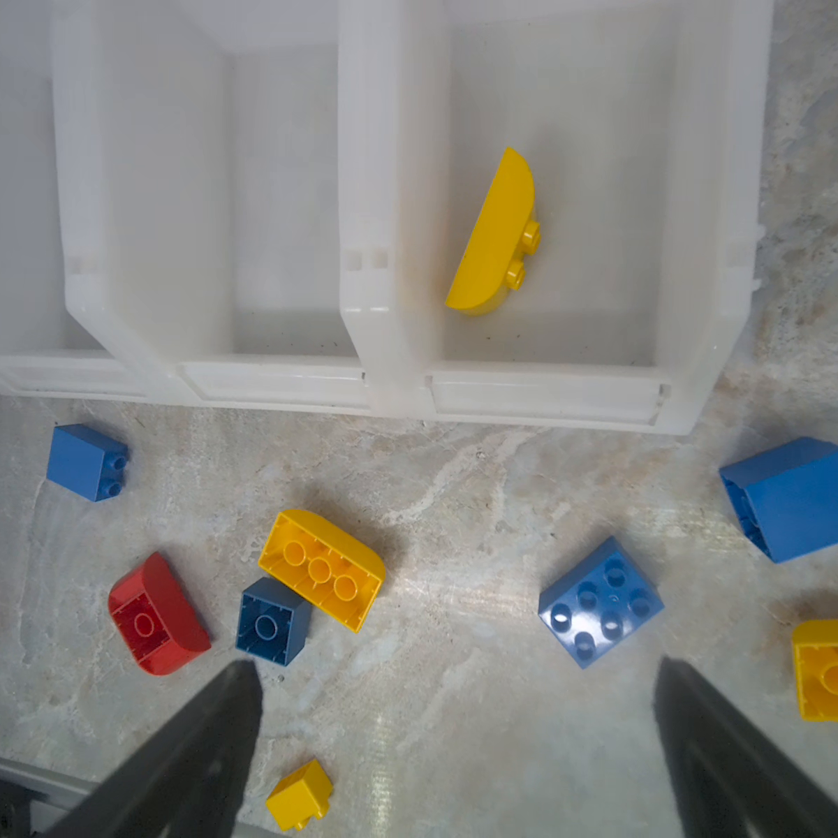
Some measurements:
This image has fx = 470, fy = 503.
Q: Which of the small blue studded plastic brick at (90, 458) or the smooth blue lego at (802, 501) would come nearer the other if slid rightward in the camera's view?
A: the small blue studded plastic brick
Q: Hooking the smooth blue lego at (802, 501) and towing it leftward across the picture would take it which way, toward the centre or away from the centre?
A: toward the centre
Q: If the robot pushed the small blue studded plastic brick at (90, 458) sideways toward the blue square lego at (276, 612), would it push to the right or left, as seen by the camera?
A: right
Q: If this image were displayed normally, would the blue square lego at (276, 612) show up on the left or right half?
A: left
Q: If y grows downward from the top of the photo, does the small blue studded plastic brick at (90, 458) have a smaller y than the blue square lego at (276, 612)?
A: yes
